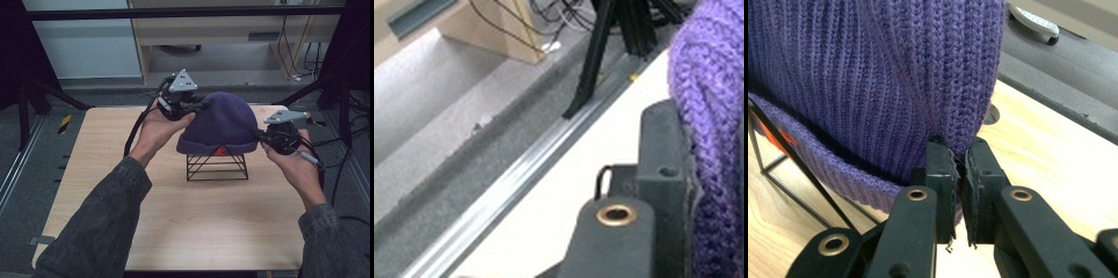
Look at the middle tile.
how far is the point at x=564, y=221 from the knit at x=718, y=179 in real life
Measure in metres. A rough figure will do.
approx. 0.37 m
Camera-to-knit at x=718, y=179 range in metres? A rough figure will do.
approx. 0.09 m
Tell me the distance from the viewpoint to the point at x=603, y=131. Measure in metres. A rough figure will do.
approx. 0.52 m
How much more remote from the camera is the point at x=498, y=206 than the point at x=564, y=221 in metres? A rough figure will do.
approx. 0.87 m
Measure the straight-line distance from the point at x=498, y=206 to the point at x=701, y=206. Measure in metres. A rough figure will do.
approx. 1.26 m
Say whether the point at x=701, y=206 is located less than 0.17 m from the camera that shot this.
yes
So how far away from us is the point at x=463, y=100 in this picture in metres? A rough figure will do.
approx. 1.71 m
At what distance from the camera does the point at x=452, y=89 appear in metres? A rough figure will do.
approx. 1.78 m
